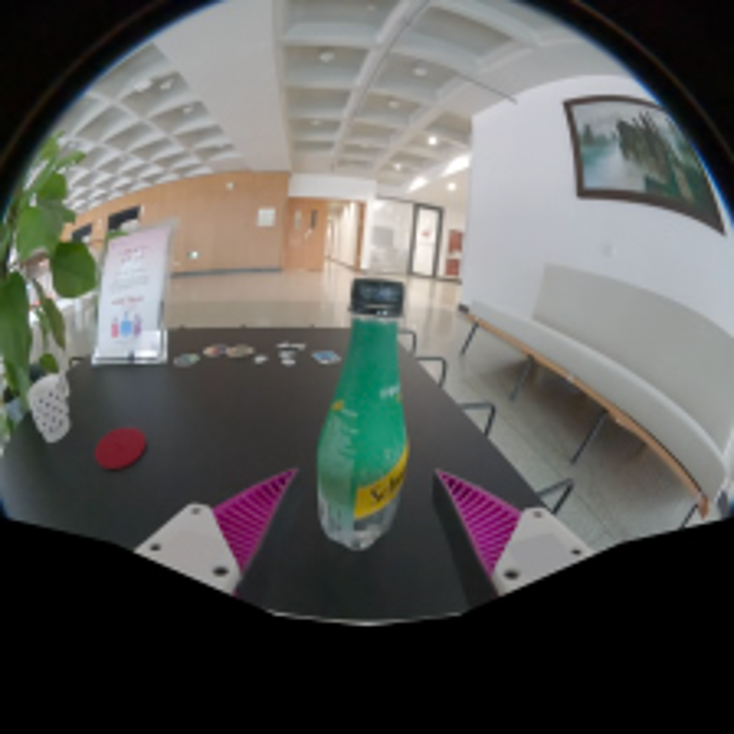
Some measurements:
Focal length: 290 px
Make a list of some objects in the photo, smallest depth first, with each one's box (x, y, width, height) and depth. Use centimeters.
1. green plastic bottle: [318, 279, 92, 271]; 17.0 cm
2. acrylic sign holder: [92, 220, 88, 147]; 48.6 cm
3. wooden door: [285, 197, 43, 75]; 663.0 cm

